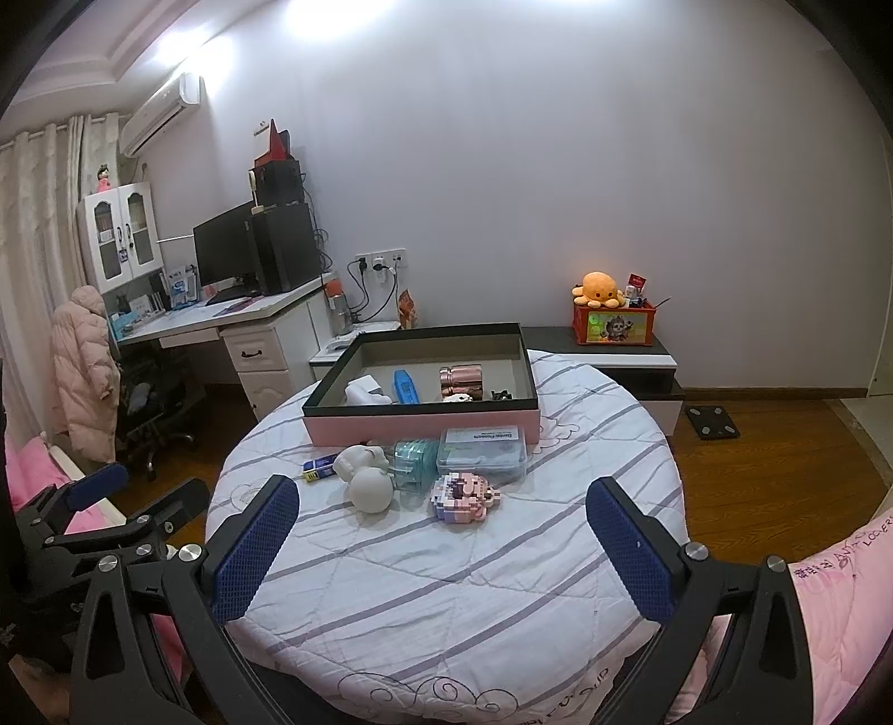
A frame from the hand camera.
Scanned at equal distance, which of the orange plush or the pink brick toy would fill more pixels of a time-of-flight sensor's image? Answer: the orange plush
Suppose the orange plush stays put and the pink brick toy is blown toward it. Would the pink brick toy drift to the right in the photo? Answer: yes
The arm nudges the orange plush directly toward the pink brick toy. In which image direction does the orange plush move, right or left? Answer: left
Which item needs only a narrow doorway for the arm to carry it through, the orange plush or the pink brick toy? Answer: the pink brick toy
